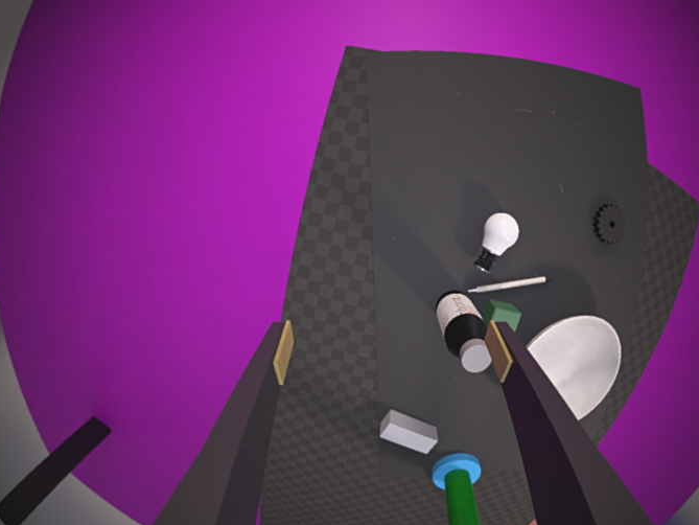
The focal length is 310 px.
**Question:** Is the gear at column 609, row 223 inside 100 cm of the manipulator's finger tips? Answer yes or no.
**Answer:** Yes

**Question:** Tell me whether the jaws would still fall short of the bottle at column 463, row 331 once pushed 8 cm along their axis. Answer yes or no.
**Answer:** Yes

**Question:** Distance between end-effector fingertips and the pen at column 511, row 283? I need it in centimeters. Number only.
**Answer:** 32.8

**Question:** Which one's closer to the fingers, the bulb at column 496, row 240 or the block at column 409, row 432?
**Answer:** bulb

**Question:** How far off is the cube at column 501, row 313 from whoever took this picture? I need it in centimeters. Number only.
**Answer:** 36.9

